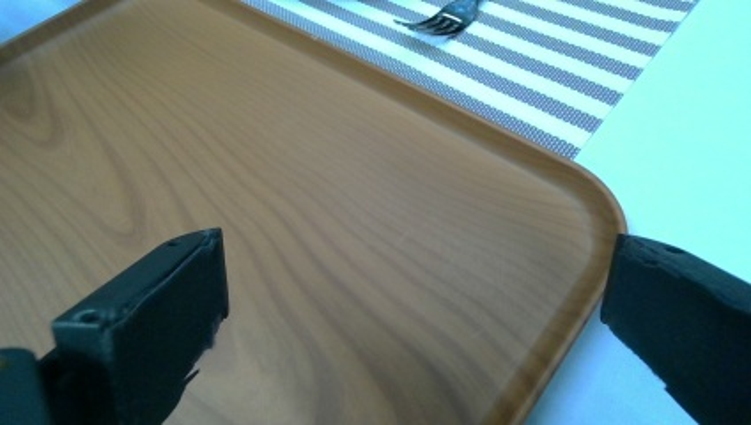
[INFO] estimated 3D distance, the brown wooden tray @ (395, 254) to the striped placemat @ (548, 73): 5.3 inches
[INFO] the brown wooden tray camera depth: 6.2 inches
